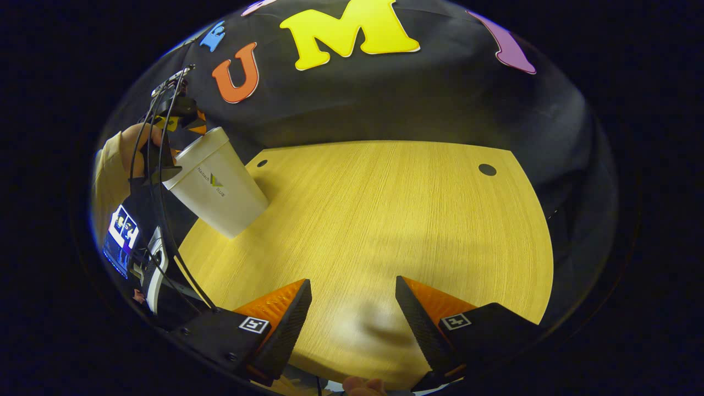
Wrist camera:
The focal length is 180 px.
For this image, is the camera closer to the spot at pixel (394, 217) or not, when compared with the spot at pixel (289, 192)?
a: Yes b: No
a: Yes
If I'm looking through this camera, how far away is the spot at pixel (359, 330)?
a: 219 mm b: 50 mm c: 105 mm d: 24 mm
a: 219 mm
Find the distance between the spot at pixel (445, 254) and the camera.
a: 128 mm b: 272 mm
b: 272 mm
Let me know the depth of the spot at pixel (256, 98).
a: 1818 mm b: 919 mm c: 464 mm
c: 464 mm
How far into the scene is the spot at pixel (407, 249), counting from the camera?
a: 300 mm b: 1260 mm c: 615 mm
a: 300 mm
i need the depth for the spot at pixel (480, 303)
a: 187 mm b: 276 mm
a: 187 mm
